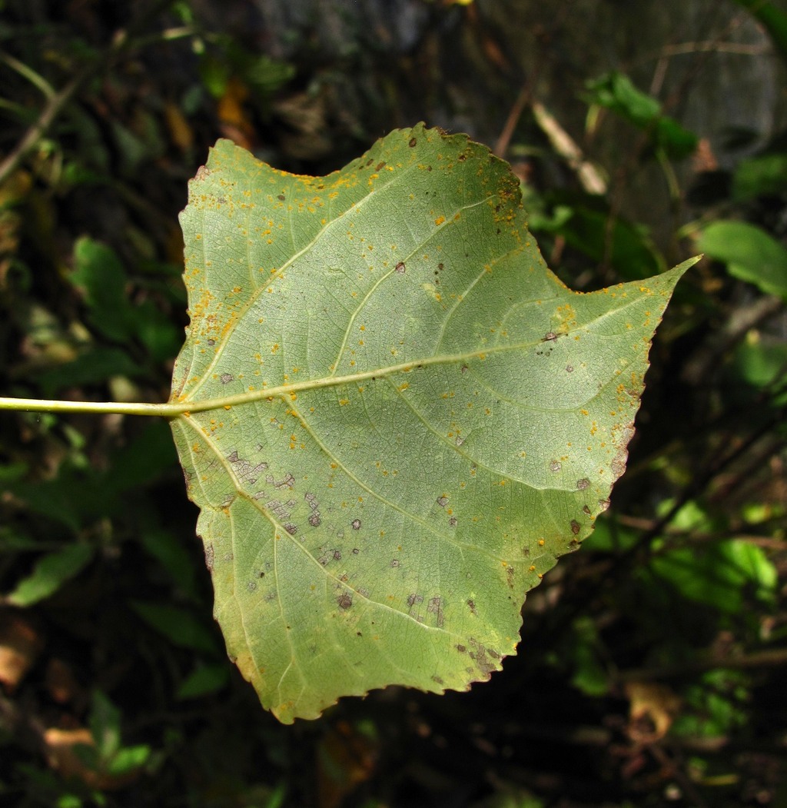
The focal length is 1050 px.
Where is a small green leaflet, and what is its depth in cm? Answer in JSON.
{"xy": [390, 415], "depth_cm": 16.2}
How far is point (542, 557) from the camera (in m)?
0.157
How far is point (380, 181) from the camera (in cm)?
16.6
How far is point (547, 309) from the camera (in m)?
0.162
